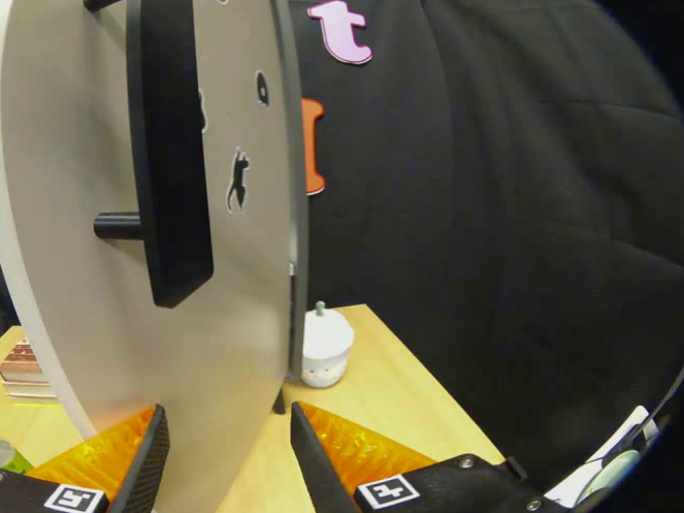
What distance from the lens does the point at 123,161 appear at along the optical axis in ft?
0.332

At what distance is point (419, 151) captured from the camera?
1.043m

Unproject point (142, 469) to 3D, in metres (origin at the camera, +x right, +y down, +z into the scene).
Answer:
(-0.056, 0.081, 0.072)

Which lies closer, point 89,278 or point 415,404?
point 89,278

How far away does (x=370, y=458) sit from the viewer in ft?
0.314

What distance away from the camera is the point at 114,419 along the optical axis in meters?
0.097

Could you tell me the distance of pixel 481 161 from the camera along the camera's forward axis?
1.048m

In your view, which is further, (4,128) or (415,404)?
(415,404)

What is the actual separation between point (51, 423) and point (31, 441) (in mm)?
64

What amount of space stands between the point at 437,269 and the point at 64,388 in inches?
48.77

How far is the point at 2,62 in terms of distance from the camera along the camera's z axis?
0.120ft

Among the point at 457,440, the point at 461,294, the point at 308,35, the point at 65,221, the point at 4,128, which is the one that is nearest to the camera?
the point at 4,128

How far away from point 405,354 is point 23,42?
87.9cm

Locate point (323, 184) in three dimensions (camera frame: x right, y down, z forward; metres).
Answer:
(-0.046, -0.238, 0.956)

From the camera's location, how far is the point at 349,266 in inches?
42.58

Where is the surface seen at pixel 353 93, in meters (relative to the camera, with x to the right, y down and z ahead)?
(0.076, -0.551, 0.904)

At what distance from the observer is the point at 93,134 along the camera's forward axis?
83 millimetres

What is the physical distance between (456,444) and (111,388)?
63.6 cm

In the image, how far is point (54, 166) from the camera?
68mm

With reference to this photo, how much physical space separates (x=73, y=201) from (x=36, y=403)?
65.0 centimetres

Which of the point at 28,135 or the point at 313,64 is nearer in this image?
the point at 28,135

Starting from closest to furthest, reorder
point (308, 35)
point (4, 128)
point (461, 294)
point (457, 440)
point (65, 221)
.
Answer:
point (4, 128)
point (65, 221)
point (457, 440)
point (308, 35)
point (461, 294)

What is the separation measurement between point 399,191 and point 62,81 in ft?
3.439
